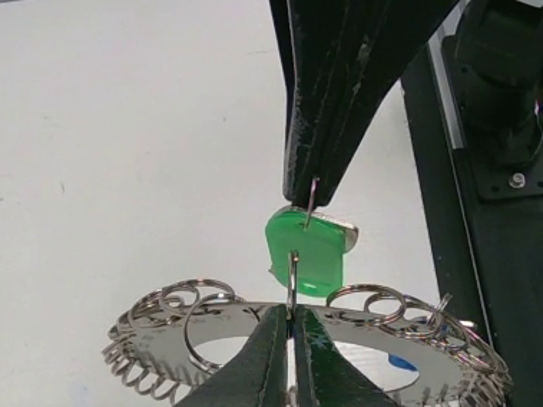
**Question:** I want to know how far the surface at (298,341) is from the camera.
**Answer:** 118 millimetres.

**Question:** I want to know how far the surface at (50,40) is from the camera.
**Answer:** 684 millimetres.

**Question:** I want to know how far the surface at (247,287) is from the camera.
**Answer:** 488 millimetres.

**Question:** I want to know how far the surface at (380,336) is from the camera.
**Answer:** 172 millimetres.

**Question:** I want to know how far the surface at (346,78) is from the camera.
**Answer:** 125 millimetres.

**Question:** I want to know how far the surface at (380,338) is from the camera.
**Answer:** 173 millimetres.

